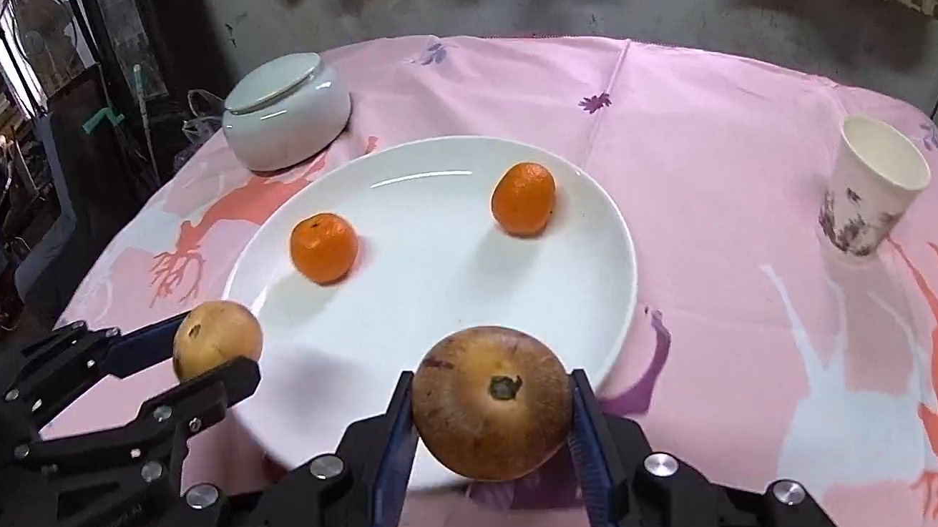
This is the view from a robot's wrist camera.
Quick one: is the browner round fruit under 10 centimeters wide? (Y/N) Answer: Y
